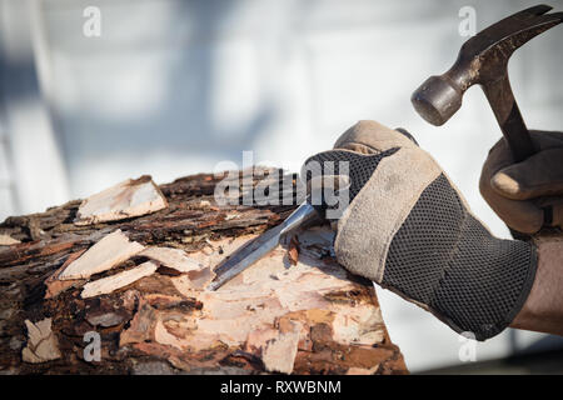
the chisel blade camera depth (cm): 38.1
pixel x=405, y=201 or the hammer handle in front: pixel x=405, y=201
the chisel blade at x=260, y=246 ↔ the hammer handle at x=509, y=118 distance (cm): 23.1
